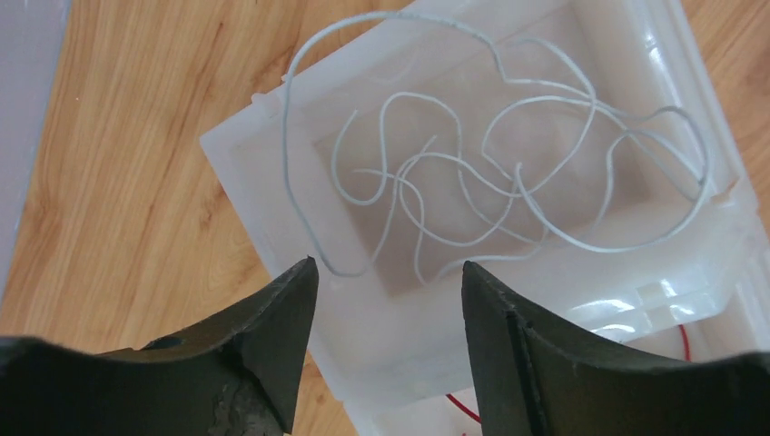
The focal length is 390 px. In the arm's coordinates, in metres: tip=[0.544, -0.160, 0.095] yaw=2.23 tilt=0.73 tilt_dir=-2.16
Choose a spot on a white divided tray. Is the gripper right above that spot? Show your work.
White divided tray: at (389, 350)
Spot straight below the gripper: (422, 228)
Gap right in the image ≈ 0.001 m
Gap up in the image ≈ -0.034 m
Image right, in the arm's axes = (cos(yaw), sin(yaw)) = (cos(2.23), sin(2.23)) = (-0.612, 0.790)
Image up, in the arm's axes = (-sin(yaw), cos(yaw)) = (-0.790, -0.612)
Move = gap right · image right + gap up · image up = 0.001 · (-0.612, 0.790) + (-0.034) · (-0.790, -0.612) = (0.026, 0.022) m
Goal = tip + move = (0.544, -0.160) + (0.026, 0.022) = (0.570, -0.138) m
Length of the move = √(0.026² + 0.022²) = 0.034 m
Lined up (within 0.02 m)? 0.034 ≥ 0.02, so no
